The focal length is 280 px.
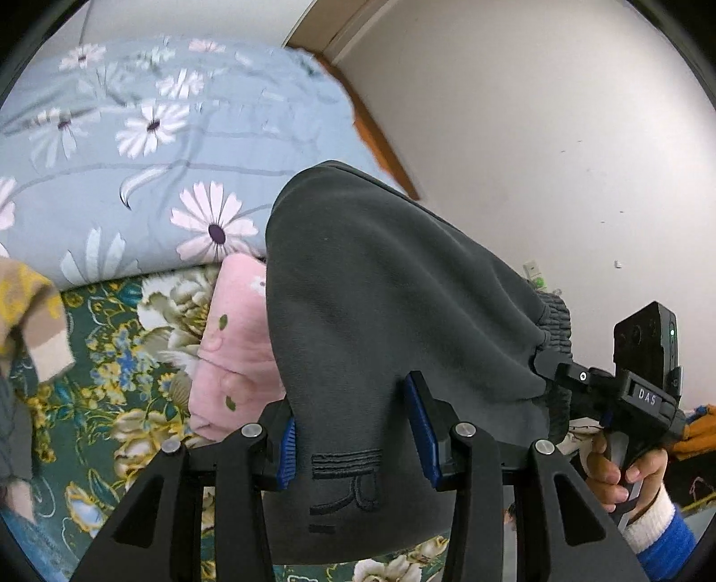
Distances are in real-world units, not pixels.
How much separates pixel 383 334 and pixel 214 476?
0.267 ft

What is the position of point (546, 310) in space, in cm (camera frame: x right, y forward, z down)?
(16.1, 19.3, 0.4)

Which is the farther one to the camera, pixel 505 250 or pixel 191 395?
pixel 505 250

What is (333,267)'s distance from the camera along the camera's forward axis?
10.5cm

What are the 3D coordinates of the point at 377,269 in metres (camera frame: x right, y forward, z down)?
(0.009, 0.113, -0.015)

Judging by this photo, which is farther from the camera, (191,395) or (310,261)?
(191,395)

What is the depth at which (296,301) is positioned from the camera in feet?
0.337

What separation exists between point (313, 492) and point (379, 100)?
2653mm

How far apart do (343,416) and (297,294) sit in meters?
0.049

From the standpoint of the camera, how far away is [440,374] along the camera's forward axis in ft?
0.402

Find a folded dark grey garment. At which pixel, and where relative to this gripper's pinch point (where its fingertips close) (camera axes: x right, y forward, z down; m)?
[385, 314], offset (0.012, -0.018, -0.031)

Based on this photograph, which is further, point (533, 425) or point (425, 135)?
point (425, 135)

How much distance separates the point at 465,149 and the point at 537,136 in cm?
52.2

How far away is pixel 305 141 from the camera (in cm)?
51.5

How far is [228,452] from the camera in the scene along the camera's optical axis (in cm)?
6.4

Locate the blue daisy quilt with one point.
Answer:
[134, 148]

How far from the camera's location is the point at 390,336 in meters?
0.111

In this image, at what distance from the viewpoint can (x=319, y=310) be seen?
0.336 feet

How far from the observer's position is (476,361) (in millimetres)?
130
